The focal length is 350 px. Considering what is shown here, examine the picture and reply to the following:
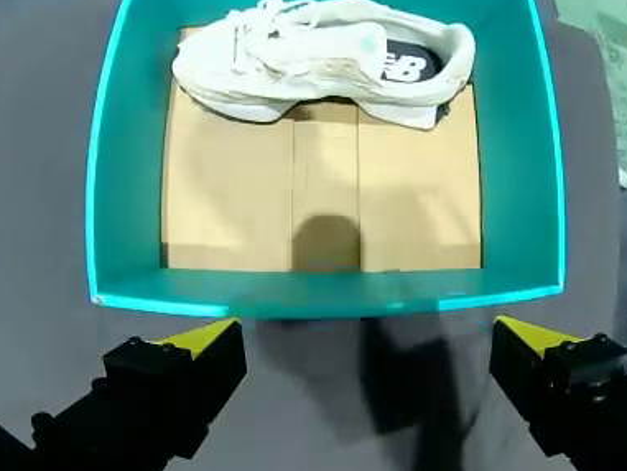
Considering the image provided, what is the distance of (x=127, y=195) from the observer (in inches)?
10.58

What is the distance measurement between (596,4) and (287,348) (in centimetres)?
226.0

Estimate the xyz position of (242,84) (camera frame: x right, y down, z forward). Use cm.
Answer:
(-6.6, -13.0, 28.3)

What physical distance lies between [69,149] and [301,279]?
32.7cm

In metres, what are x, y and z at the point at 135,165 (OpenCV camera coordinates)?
(-0.162, -0.058, 0.282)

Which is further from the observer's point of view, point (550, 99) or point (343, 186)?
point (343, 186)

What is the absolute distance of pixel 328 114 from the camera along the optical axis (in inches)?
13.82

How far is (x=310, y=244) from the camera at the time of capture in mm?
355

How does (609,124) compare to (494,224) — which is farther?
(609,124)

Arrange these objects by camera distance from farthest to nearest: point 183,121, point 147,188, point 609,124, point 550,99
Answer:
point 609,124
point 183,121
point 147,188
point 550,99

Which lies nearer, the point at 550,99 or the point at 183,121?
the point at 550,99

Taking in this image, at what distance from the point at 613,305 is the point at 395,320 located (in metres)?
0.368

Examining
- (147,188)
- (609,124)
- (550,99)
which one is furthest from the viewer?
(609,124)

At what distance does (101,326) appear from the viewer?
35.7 cm

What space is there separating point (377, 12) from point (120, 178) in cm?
26.0

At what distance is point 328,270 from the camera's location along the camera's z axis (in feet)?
1.168

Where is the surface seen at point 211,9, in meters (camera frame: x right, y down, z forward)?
(-0.121, -0.237, 0.309)

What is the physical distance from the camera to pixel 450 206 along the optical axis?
1.179 feet

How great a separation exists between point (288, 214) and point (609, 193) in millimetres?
463

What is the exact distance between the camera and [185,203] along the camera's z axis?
348 millimetres

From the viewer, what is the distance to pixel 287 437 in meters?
0.372

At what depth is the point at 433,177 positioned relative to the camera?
0.358 m

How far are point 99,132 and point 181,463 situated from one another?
1.321 feet
